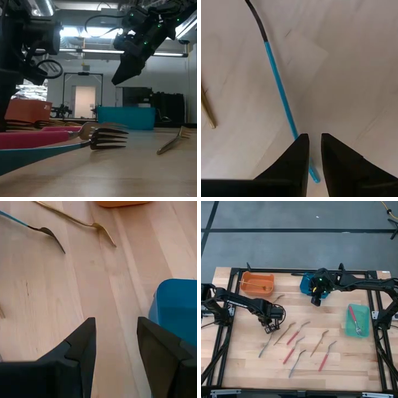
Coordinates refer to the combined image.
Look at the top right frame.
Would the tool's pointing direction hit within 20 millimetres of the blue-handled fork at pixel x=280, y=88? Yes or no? No
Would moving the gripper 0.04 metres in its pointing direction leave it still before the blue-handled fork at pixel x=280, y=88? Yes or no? No
